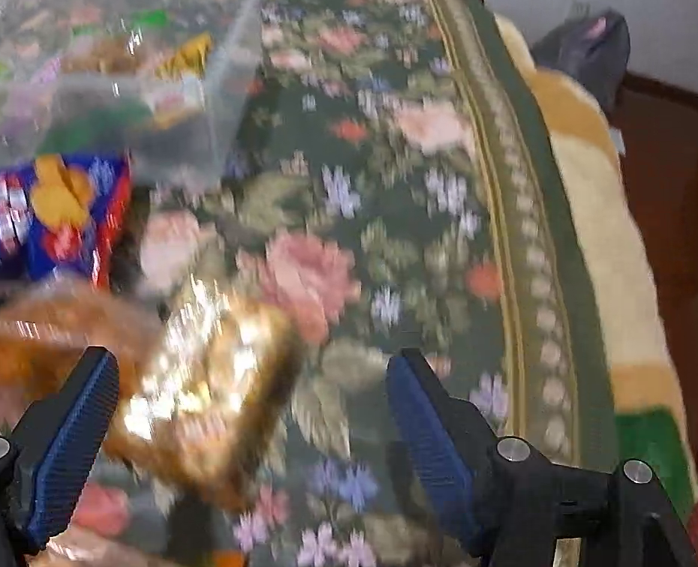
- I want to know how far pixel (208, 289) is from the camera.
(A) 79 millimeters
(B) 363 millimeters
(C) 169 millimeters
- (C)
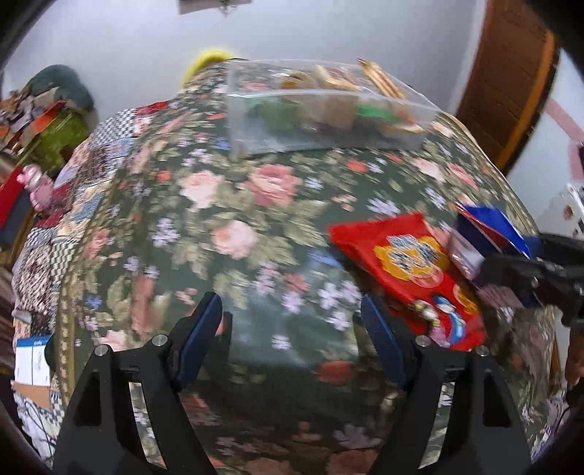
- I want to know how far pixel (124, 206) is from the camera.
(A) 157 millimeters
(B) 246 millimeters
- (B)
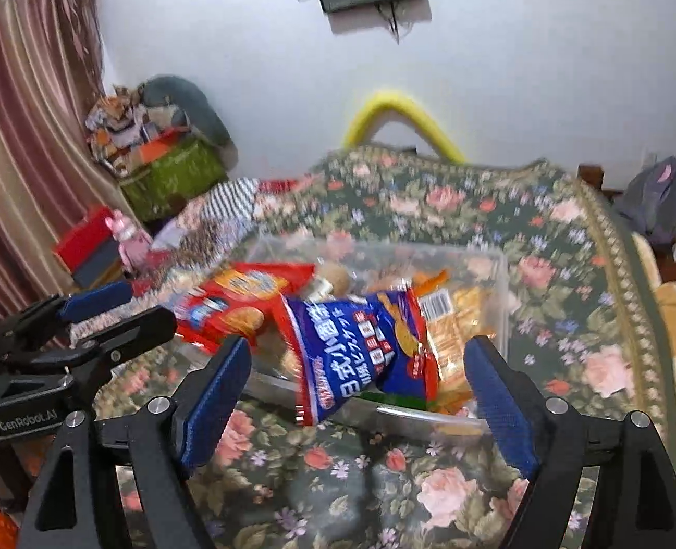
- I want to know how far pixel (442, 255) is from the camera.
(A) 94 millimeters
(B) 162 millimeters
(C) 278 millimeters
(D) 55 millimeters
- (C)
